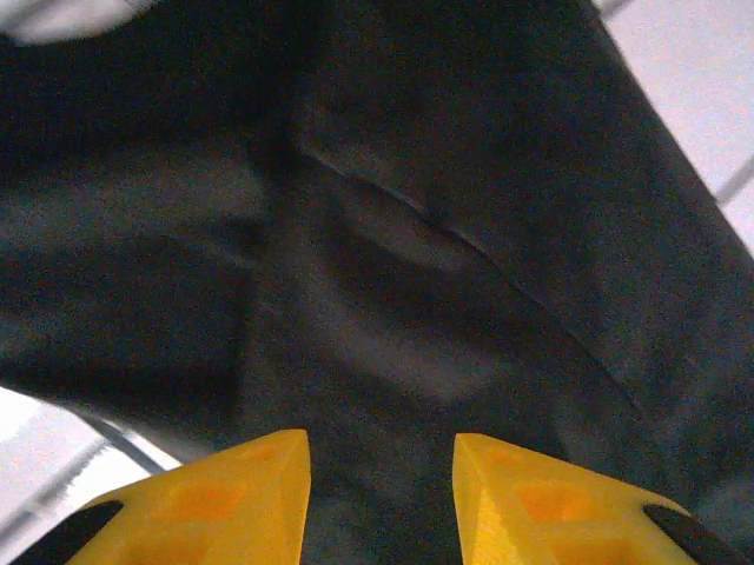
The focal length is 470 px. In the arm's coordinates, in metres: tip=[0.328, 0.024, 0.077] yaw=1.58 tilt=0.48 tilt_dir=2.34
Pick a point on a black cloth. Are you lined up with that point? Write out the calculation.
Black cloth: at (412, 236)
Where the gripper would land: (310, 363)
Gap right in the image ≈ 0.036 m
Gap up in the image ≈ 0.042 m
Image right, in the arm's axes = (cos(yaw), sin(yaw)) = (cos(1.58), sin(1.58)) = (-0.009, 1.000)
Image up, in the arm's axes = (-sin(yaw), cos(yaw)) = (-1.000, -0.009)
Move = gap right × image right + gap up × image up = 0.036 × (-0.009, 1.000) + 0.042 × (-1.000, -0.009) = (-0.042, 0.036) m
New position = tip + move = (0.328, 0.024) + (-0.042, 0.036) = (0.286, 0.060) m
Distance to move = √((-0.042)² + 0.036²) = 0.055 m
Lined up (within 0.02 m)? 0.055 ≥ 0.02, so no
